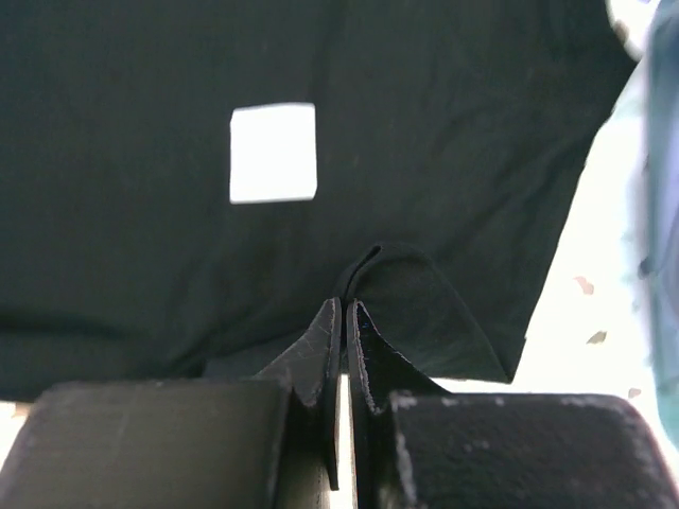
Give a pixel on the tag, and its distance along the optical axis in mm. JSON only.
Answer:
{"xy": [274, 152], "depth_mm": 240}

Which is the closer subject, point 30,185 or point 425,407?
point 425,407

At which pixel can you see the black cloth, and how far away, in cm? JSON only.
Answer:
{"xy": [446, 159], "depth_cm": 24.1}

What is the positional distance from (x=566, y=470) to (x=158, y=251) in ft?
0.83

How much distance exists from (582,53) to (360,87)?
12.5 cm

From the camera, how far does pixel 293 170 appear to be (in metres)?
0.24

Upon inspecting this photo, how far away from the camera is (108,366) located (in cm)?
26.3

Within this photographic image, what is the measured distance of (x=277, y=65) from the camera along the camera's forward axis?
23.4 centimetres

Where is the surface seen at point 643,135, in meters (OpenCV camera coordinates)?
(0.168, -0.072, 0.235)

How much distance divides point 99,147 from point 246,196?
0.09 meters

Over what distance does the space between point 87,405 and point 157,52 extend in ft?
0.82

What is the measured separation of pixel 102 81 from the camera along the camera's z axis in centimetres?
23.7

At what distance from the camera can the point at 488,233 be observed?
0.25 metres

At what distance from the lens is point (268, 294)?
0.832 ft

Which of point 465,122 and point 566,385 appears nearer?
point 465,122

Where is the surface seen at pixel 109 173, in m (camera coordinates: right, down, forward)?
(-0.142, -0.052, 0.246)

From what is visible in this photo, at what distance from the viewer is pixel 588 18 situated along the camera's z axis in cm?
22.6

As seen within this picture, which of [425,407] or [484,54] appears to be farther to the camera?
[484,54]

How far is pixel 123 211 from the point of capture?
0.25 metres
